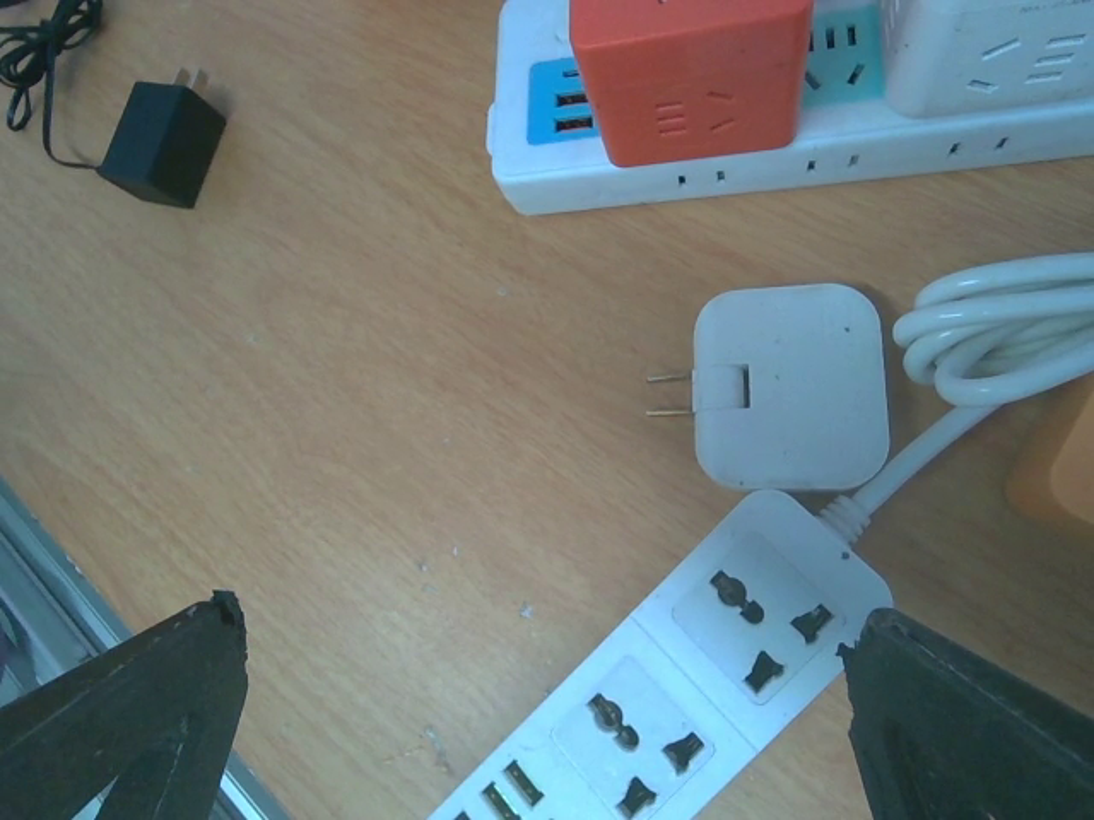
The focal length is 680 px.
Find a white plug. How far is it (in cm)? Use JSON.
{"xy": [788, 376], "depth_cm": 20.7}
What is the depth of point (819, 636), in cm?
17.7
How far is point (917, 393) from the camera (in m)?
0.209
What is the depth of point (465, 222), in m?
0.270
